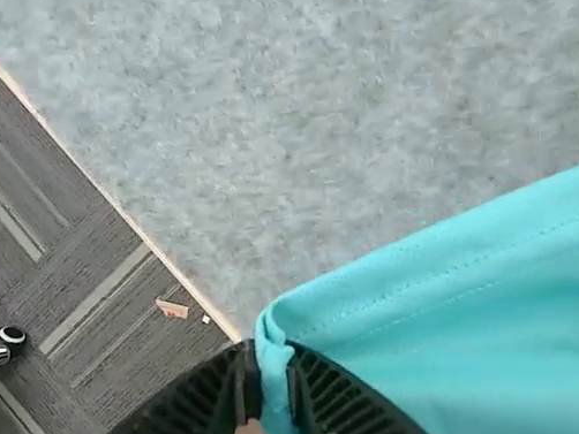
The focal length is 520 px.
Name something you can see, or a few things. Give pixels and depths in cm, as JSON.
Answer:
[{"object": "teal shirt", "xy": [523, 316], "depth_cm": 13.8}]

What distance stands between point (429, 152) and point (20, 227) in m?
0.997

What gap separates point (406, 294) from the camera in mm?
137

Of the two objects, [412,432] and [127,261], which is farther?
[127,261]

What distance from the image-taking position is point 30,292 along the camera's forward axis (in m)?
1.019

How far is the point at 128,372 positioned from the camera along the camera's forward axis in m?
1.004

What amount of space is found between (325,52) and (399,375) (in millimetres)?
98

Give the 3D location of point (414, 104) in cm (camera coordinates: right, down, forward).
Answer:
(3.8, -3.4, 16.0)

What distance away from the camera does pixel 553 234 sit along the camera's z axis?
131mm

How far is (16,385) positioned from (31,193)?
0.405m

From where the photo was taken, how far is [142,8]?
174 mm

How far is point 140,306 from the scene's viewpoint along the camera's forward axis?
96.7 centimetres

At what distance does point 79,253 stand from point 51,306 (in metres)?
0.129

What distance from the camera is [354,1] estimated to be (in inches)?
6.20

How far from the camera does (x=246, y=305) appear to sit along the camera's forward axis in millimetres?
189

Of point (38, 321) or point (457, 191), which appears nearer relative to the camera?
point (457, 191)

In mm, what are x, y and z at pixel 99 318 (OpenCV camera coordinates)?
(-354, 190, 993)

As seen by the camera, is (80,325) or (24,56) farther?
(80,325)
